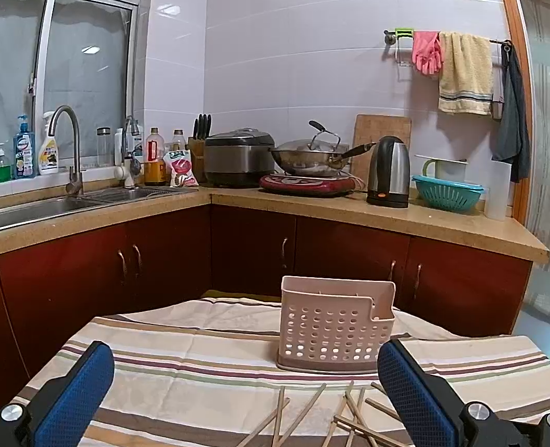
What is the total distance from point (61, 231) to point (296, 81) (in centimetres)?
128.9

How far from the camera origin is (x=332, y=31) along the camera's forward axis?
1.359 metres

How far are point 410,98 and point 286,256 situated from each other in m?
0.894

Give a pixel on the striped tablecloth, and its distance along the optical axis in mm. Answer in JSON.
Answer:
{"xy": [153, 387], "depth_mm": 417}

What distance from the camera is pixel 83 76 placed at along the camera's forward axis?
129.5 cm

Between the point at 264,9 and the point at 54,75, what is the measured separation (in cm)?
115.5

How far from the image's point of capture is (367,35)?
1278mm

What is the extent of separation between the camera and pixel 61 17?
1083 millimetres

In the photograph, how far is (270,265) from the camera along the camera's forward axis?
42.97 inches

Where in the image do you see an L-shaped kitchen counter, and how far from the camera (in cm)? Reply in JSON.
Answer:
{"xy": [351, 213], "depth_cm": 90.1}

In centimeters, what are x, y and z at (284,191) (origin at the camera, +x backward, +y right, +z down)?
(-115.2, 3.3, -11.6)

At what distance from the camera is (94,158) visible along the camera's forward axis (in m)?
1.406

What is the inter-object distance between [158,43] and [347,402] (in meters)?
1.795

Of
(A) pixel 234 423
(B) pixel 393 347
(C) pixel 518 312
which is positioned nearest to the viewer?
(B) pixel 393 347

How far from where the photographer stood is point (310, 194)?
111.0 centimetres

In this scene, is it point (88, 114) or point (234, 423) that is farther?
point (88, 114)

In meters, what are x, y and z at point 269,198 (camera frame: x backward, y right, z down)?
(-1.075, -0.018, -0.086)

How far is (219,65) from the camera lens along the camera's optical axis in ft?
5.692

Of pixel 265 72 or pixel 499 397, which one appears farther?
pixel 265 72

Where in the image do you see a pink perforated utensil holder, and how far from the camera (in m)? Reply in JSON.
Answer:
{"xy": [332, 333], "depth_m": 0.465}

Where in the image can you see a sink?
[50,208]
